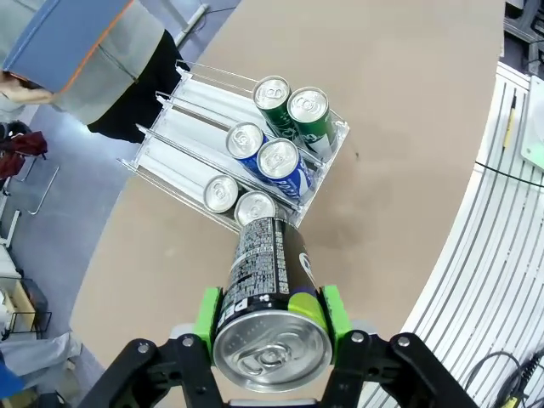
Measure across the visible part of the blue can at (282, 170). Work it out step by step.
Actual span ≈ 4.4 cm
Edge pixels: (272, 181), (298, 155)
Apparent span = √((298 − 272)² + (181 − 155)²) = 37 px
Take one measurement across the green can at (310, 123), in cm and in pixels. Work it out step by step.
Actual span ≈ 4.6 cm
Edge pixels: (295, 127), (330, 120)
Apparent span = √((330 − 295)² + (127 − 120)²) = 36 px
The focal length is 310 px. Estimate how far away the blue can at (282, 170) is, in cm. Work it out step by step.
Distance from the camera = focal length × actual span ÷ apparent span = 310 × 4.4 ÷ 37 = 36.9 cm
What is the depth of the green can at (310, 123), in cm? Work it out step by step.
Distance from the camera = focal length × actual span ÷ apparent span = 310 × 4.6 ÷ 36 = 39.6 cm
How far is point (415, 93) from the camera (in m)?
0.47
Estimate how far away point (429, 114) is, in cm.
46.0
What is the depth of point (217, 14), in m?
1.86
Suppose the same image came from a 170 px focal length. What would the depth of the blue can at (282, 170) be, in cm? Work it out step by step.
Distance from the camera = focal length × actual span ÷ apparent span = 170 × 4.4 ÷ 37 = 20.2 cm
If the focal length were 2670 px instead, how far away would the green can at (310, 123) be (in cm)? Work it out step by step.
Distance from the camera = focal length × actual span ÷ apparent span = 2670 × 4.6 ÷ 36 = 341.2 cm
